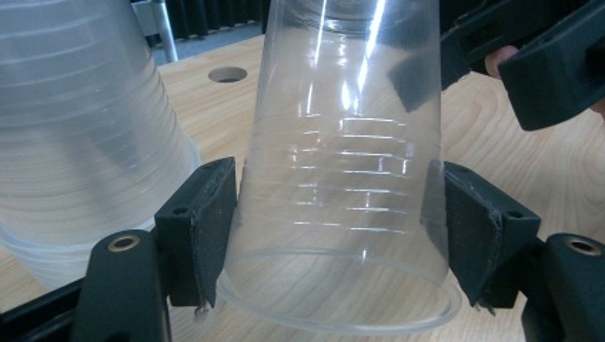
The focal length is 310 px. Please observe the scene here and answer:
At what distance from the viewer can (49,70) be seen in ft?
0.240

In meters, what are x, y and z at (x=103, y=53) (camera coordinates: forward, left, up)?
(0.080, 0.052, 0.031)

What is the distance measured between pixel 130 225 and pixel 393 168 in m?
0.085

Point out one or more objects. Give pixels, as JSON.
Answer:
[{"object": "single clear plastic cup", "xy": [343, 177]}]

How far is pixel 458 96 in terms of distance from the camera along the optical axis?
380 mm

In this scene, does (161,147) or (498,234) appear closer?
(498,234)

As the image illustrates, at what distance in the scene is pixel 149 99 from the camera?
3.76 inches

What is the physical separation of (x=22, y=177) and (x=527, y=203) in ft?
0.980

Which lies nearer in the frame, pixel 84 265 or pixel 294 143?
pixel 294 143

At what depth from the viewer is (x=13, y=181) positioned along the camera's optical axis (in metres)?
0.083

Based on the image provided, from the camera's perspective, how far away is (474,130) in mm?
322

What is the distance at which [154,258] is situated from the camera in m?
0.064

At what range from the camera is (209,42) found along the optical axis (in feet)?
7.047

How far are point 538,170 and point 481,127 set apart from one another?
0.236 feet

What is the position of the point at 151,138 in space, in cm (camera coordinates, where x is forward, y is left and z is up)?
(9.9, 4.8, 1.0)

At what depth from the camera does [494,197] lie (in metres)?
0.076

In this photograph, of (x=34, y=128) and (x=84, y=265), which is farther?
(x=84, y=265)

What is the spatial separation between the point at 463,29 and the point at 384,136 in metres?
0.111
